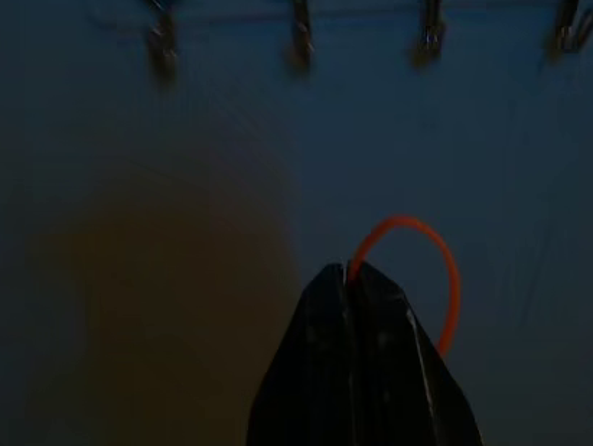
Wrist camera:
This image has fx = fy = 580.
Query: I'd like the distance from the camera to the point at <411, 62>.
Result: roughly 19.2 centimetres
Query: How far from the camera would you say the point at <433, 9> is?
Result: roughly 18.8 centimetres
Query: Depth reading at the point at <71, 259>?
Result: roughly 22.3 centimetres
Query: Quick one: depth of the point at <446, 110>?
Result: roughly 19.5 centimetres
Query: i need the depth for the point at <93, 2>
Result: roughly 19.7 centimetres
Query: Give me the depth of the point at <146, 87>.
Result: roughly 20.2 centimetres
